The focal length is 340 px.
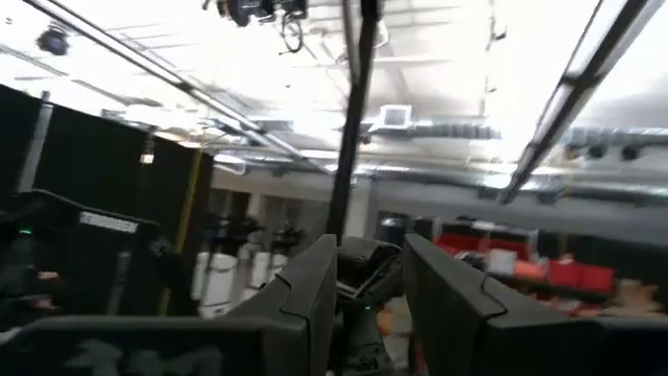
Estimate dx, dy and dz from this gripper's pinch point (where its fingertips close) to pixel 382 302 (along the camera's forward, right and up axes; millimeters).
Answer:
(249, 40, -100)

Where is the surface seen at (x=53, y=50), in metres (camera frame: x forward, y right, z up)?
(3.632, -3.056, 1.518)

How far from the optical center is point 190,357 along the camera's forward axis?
0.04m

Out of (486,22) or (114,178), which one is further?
(486,22)

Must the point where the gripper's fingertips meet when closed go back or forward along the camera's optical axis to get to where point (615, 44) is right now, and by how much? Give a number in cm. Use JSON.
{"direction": "forward", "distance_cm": 136.3}

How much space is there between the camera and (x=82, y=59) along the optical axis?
12.481ft

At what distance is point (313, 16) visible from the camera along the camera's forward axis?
2.87 m

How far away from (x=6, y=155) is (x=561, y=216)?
559.0 cm

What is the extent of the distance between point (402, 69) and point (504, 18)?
3.572 feet

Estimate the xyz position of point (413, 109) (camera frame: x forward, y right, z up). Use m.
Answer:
(4.142, 0.965, 0.998)

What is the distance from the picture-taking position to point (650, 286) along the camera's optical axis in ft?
12.81

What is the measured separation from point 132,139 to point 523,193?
4.83m

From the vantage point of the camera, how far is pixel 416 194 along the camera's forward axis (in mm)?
5338

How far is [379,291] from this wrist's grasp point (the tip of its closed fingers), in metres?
0.25

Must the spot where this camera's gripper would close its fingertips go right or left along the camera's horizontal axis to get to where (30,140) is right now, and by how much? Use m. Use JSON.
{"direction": "left", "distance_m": 1.617}

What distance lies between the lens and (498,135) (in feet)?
12.96

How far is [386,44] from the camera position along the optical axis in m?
3.09

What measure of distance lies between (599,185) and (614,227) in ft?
1.87

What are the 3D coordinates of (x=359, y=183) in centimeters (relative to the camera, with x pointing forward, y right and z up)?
(562.9, 40.5, 12.1)

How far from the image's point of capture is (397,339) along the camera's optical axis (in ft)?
8.49

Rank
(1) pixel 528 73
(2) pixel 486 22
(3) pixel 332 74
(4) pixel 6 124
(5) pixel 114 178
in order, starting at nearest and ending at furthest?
(4) pixel 6 124, (5) pixel 114 178, (2) pixel 486 22, (1) pixel 528 73, (3) pixel 332 74

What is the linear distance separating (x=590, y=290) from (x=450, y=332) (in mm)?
2279

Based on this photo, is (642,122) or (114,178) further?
(642,122)

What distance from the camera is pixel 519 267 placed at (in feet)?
6.65

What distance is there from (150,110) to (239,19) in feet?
8.94

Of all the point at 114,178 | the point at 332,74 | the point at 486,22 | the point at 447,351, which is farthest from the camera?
the point at 332,74

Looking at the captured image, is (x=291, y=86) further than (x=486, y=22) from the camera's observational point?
Yes
